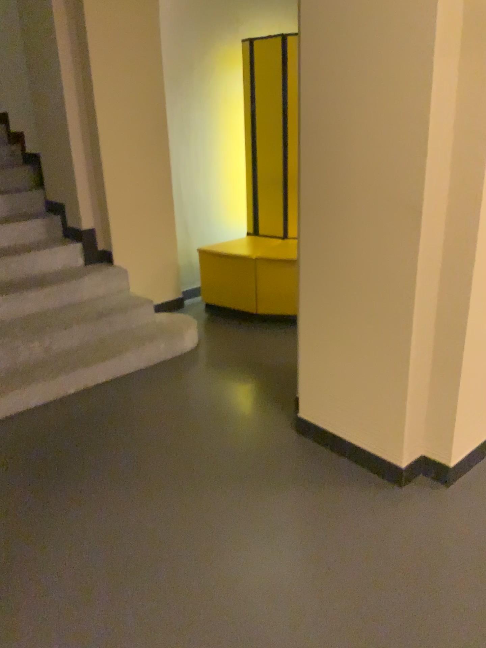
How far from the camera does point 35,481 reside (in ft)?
7.45

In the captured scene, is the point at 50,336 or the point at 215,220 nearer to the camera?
the point at 50,336

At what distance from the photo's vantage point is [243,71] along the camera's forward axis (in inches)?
159

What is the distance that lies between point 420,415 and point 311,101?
125 centimetres

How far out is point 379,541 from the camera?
1870 millimetres

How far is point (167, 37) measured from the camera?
3.85 m

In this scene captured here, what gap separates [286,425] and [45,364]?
4.58ft

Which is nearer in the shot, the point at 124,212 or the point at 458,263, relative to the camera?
the point at 458,263

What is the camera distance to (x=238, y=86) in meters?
4.14

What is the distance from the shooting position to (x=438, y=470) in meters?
2.12

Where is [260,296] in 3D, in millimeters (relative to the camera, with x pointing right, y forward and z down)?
(135, 3893, -149)

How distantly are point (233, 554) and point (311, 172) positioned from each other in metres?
1.42

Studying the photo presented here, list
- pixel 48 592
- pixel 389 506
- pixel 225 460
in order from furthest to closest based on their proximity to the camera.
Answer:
1. pixel 225 460
2. pixel 389 506
3. pixel 48 592

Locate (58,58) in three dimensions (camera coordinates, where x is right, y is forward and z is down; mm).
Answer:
(-1192, 3518, -1679)

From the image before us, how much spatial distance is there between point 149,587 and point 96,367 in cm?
156

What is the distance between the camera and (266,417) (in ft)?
8.79

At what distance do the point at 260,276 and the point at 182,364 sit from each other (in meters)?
0.93

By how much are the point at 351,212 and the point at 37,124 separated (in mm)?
2814

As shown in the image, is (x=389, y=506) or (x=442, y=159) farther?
(x=389, y=506)

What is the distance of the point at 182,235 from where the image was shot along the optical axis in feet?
14.1

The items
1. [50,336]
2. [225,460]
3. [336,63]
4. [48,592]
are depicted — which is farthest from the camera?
[50,336]

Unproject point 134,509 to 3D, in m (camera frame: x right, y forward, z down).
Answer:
(-0.41, 2.08, 0.74)

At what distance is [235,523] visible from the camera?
78.1 inches
